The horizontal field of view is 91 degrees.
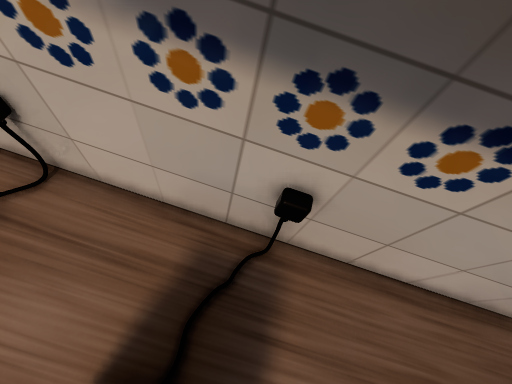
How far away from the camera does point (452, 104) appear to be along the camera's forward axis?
155 mm

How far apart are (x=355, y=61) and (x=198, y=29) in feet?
0.325

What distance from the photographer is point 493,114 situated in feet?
0.504

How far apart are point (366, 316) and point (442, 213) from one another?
230mm

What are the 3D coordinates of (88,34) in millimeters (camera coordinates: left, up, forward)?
(122, 115, 184)

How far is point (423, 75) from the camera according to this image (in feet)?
0.478

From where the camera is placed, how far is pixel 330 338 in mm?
372

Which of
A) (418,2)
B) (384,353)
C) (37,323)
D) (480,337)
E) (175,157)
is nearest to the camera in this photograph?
(418,2)

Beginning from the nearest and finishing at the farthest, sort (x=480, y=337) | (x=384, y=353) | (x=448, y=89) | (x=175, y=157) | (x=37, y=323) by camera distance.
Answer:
(x=448, y=89)
(x=175, y=157)
(x=37, y=323)
(x=384, y=353)
(x=480, y=337)

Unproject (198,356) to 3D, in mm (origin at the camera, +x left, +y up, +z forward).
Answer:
(76, -218, 333)

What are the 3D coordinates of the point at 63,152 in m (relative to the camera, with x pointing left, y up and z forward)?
(0.279, 0.057, 0.364)

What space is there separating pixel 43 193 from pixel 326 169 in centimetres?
43.0

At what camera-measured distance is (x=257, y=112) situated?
0.203 meters

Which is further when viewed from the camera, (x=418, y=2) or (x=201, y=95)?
(x=201, y=95)

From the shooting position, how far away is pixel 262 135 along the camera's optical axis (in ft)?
0.734

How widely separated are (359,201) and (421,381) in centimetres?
31.4

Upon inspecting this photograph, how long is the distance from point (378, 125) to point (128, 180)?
0.352m

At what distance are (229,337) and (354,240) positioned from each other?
8.67 inches

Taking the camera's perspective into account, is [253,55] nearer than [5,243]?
Yes

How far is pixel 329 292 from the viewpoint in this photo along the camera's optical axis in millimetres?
403

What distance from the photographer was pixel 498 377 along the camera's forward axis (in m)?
0.390

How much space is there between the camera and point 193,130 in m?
0.244

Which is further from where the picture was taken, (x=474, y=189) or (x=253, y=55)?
(x=474, y=189)
